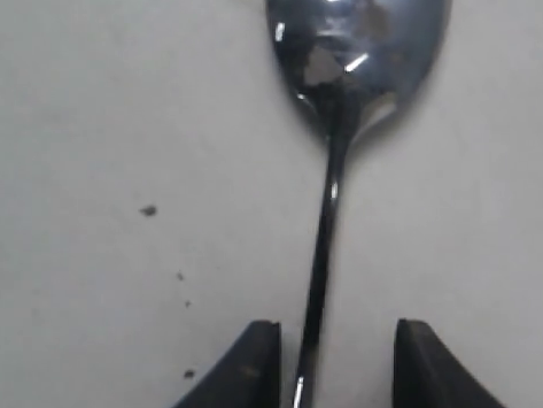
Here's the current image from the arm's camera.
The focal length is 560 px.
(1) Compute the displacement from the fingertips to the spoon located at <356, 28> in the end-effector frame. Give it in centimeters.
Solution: right: 0.3, up: 6.6, forward: 1.8
